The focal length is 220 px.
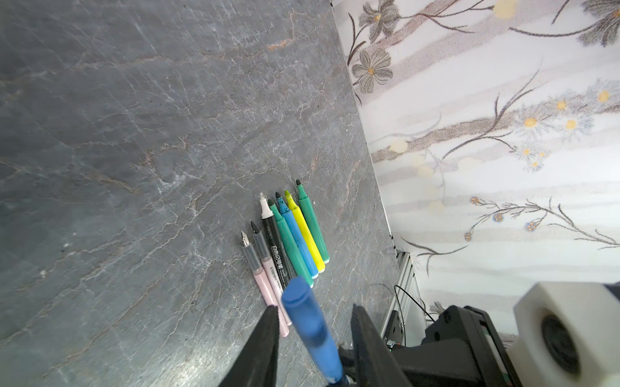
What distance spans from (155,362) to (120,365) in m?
0.021

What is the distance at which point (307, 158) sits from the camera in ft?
1.113

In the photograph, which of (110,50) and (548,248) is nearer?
(110,50)

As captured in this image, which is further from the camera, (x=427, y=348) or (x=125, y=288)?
(x=125, y=288)

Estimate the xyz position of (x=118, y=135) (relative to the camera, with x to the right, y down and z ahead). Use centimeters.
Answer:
(-14.5, -3.8, 15.7)

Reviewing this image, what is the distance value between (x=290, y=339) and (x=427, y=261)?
1.820 feet

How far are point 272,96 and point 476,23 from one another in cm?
46.6

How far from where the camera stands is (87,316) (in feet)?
0.438

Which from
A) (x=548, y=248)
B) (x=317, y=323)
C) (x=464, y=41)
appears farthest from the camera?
(x=548, y=248)

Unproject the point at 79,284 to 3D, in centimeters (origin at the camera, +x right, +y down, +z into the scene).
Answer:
(-14.6, 5.3, 13.3)

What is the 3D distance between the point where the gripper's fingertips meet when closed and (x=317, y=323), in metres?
0.013

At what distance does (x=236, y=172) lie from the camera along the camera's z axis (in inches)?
9.15

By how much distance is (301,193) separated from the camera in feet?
0.985

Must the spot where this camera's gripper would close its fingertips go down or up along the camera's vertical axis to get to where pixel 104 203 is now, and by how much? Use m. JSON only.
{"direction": "up", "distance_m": 0.043}

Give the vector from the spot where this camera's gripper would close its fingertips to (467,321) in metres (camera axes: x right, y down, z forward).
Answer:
(0.098, 0.027, 0.045)

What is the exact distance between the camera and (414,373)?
0.381ft

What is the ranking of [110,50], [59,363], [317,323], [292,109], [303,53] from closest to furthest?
[317,323] → [59,363] → [110,50] → [292,109] → [303,53]

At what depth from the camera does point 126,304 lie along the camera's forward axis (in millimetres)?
148

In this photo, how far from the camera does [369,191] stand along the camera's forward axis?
0.518 metres

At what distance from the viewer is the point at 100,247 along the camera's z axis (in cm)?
14.2

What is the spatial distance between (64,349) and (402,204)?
66.1 centimetres

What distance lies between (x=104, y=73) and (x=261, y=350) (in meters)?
0.206

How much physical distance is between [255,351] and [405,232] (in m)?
0.675

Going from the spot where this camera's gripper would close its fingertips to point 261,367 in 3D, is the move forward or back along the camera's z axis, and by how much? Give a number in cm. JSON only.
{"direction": "back", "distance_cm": 2.4}

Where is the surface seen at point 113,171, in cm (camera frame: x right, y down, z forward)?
(-14.4, -1.3, 15.3)

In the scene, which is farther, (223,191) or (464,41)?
(464,41)

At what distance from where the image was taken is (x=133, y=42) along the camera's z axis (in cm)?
17.4
